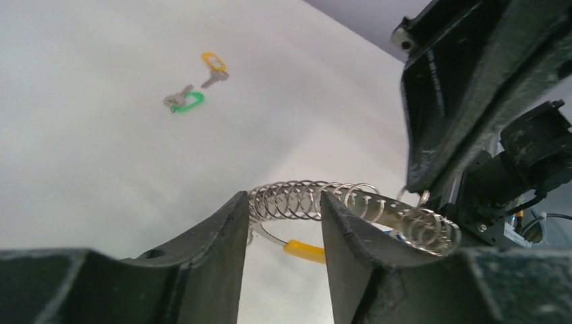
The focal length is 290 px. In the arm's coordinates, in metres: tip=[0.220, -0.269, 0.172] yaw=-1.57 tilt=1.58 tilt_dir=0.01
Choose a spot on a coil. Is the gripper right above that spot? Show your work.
Coil: pixel (303, 200)
Going straight down, the gripper lands at: (270, 224)
Error right in the image ≈ 0.015 m
Error up in the image ≈ 0.008 m
Image right, in the arm's axes = (cos(yaw), sin(yaw)) = (cos(-1.57), sin(-1.57)) = (0.001, -1.000)
Image up, in the arm's axes = (-sin(yaw), cos(yaw)) = (1.000, 0.001)
Move = error right × image right + error up × image up = 0.015 × (0.001, -1.000) + 0.008 × (1.000, 0.001) = (0.008, -0.015) m
Target = tip + move = (0.220, -0.269) + (0.008, -0.015) = (0.228, -0.284) m
Length of the move = √(0.008² + (-0.015)²) = 0.017 m
Lined up (within 0.02 m)? 0.017 < 0.02, so yes
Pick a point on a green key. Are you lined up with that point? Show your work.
Green key: pixel (186, 102)
Going straight down, the gripper lands at: (270, 224)
Error right in the image ≈ -0.094 m
Error up in the image ≈ 0.226 m
Image right, in the arm's axes = (cos(yaw), sin(yaw)) = (cos(-1.57), sin(-1.57)) = (0.001, -1.000)
Image up, in the arm's axes = (-sin(yaw), cos(yaw)) = (1.000, 0.001)
Move = error right × image right + error up × image up = -0.094 × (0.001, -1.000) + 0.226 × (1.000, 0.001) = (0.226, 0.094) m
Target = tip + move = (0.220, -0.269) + (0.226, 0.094) = (0.446, -0.175) m
Length of the move = √(0.226² + 0.094²) = 0.245 m
Lined up (within 0.02 m)? 0.245 ≥ 0.02, so no
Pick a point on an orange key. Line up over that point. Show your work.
Orange key: pixel (213, 62)
Going straight down, the gripper lands at: (270, 224)
Error right in the image ≈ -0.075 m
Error up in the image ≈ 0.326 m
Image right, in the arm's axes = (cos(yaw), sin(yaw)) = (cos(-1.57), sin(-1.57)) = (0.001, -1.000)
Image up, in the arm's axes = (-sin(yaw), cos(yaw)) = (1.000, 0.001)
Move = error right × image right + error up × image up = -0.075 × (0.001, -1.000) + 0.326 × (1.000, 0.001) = (0.326, 0.075) m
Target = tip + move = (0.220, -0.269) + (0.326, 0.075) = (0.546, -0.194) m
Length of the move = √(0.326² + 0.075²) = 0.335 m
Lined up already (within 0.02 m)? 0.335 ≥ 0.02, so no
